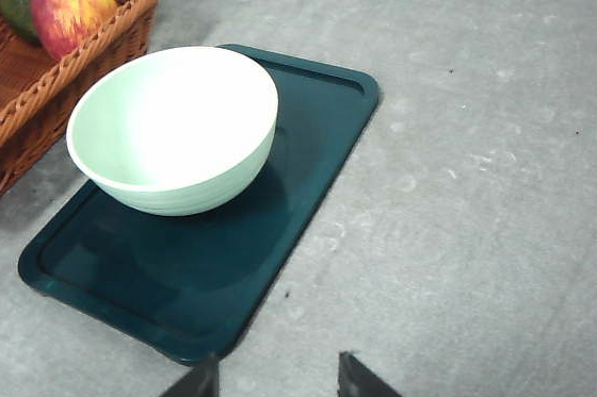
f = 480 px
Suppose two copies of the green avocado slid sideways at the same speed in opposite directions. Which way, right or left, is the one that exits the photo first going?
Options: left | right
left

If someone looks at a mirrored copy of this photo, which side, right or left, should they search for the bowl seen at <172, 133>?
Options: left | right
right

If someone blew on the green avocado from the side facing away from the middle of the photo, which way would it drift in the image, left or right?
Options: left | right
right

